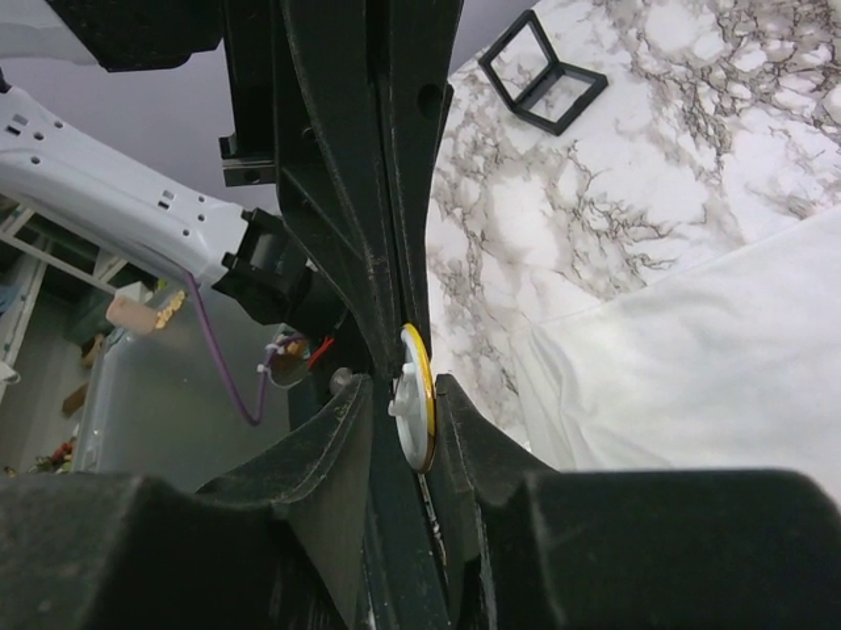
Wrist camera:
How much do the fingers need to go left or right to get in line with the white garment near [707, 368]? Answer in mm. Right: 187 mm
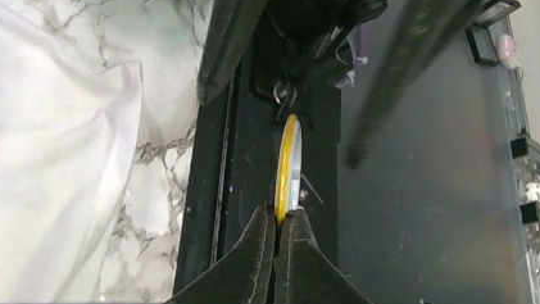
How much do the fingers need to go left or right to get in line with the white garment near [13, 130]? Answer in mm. Left: 178 mm
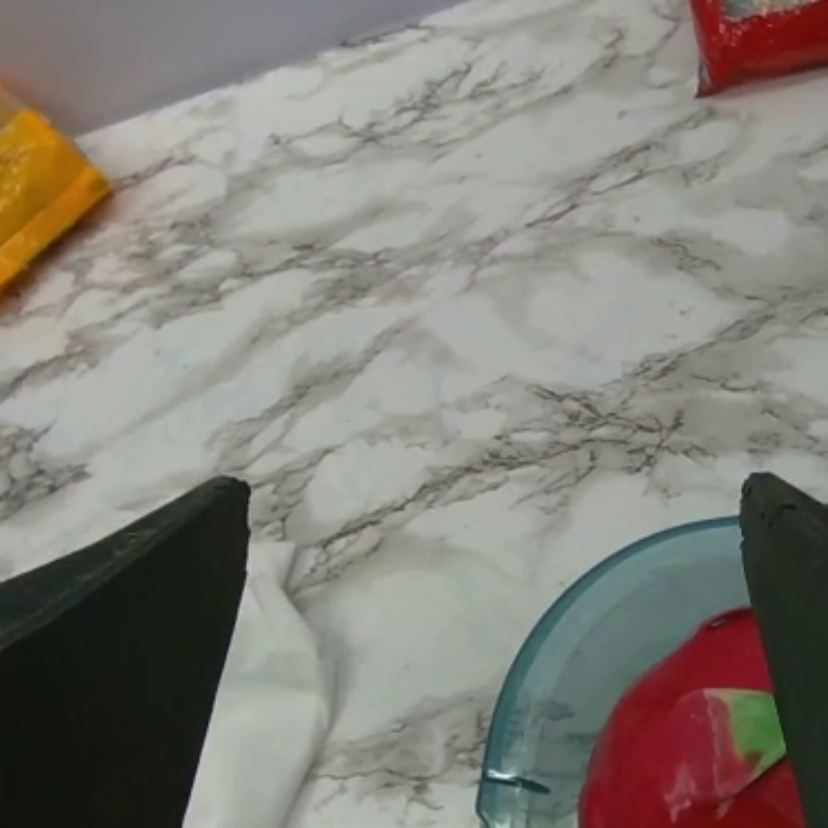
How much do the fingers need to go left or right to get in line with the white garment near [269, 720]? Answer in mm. Left: 104 mm
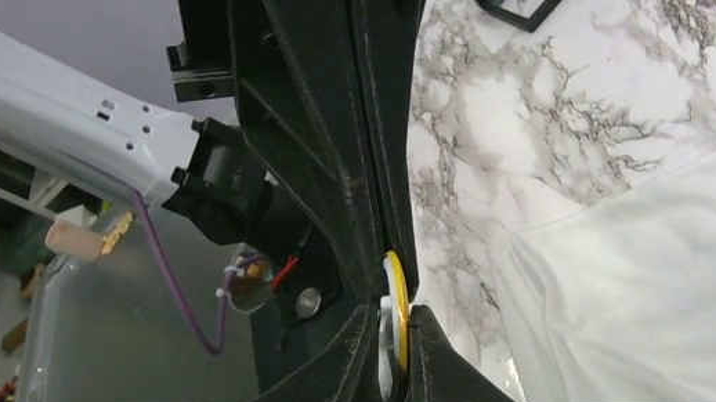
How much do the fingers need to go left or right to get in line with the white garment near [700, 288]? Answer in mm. Right: 175 mm
